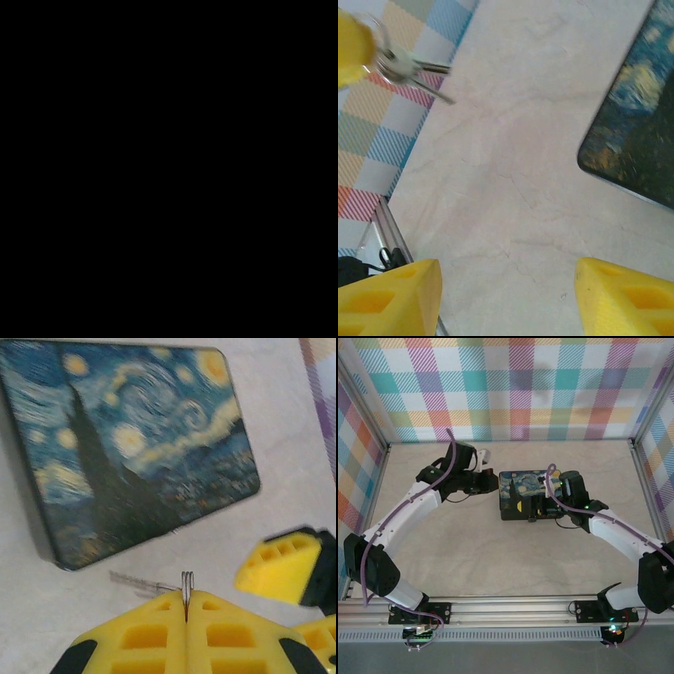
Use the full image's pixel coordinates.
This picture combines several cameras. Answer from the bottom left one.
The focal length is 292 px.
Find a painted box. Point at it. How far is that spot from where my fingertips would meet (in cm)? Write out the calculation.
Where the fingertips would meet: pixel (187, 607), depth ≈ 9.3 cm
Painted box: pixel (129, 444), depth ≈ 25.6 cm
Forward = object depth - fingertip depth = 25.6 - 9.3 = 16.3 cm
Right of the fingertips ≈ -4.9 cm
Down from the fingertips ≈ -8.1 cm
Straight-line distance = √(forward² + right² + down²) = √(16.3² + (-4.9)² + (-8.1)²) = 18.8 cm
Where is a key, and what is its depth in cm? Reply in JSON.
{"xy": [137, 579], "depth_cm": 33.6}
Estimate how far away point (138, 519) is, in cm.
25.1
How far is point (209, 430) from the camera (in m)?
0.31
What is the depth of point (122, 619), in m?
0.07
